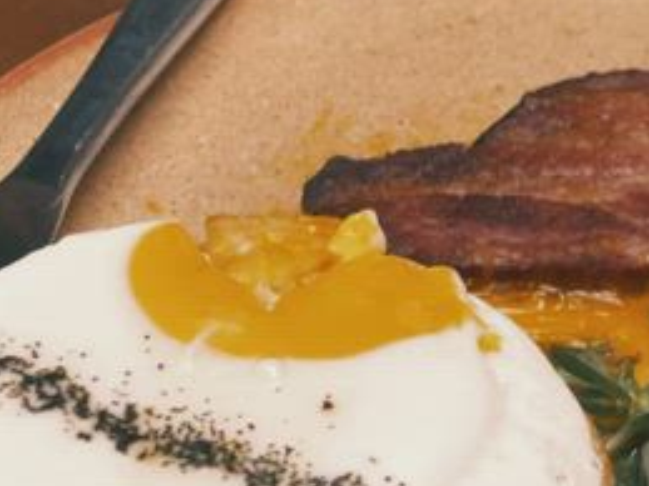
Operator: Length of the runny egg yolk seen at (301, 309) in inches? Number only.
Robot: 1.9
